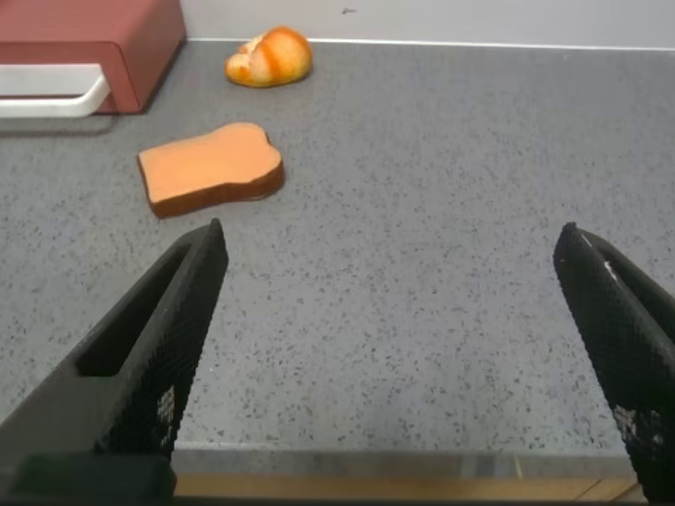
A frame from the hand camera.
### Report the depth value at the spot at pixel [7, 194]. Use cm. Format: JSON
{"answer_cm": 41.3}

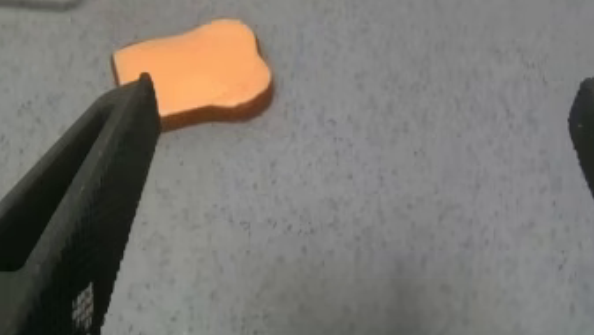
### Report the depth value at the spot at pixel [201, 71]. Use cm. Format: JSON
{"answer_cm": 44.8}

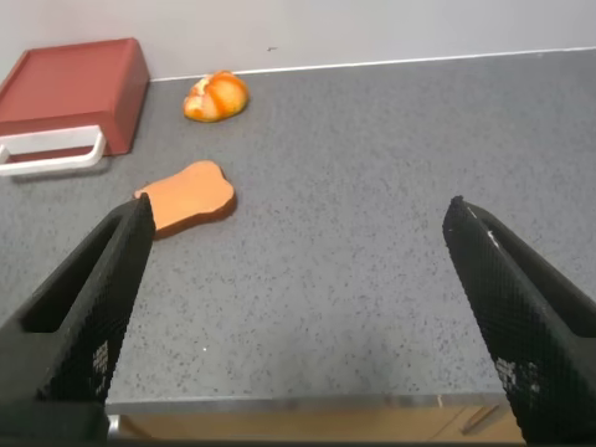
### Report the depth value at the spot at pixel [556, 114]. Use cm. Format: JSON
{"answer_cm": 60.8}

